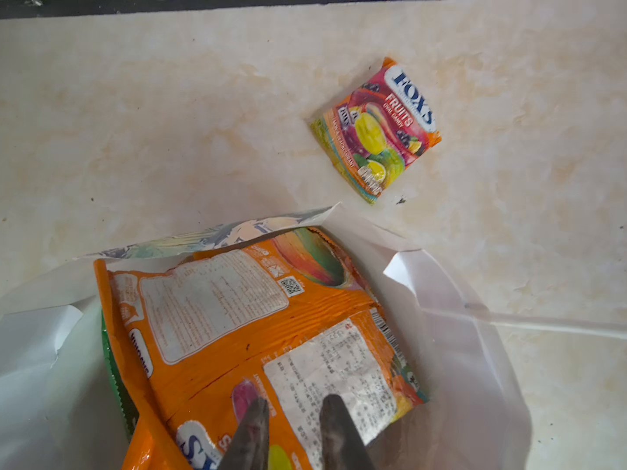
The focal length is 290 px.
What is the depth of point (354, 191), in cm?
39.8
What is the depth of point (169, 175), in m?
0.387
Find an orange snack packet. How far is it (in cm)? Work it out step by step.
Pixel: (263, 319)
Opposite edges: (123, 383), (411, 371)
Size in the image = sqrt((411 - 123)^2 + (383 - 371)^2) = 288 px
Physical size ≈ 14.6 cm
Depth = focal length * physical size / size in the image = 290 * 14.6 / 288 = 14.7 cm
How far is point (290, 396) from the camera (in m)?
0.126
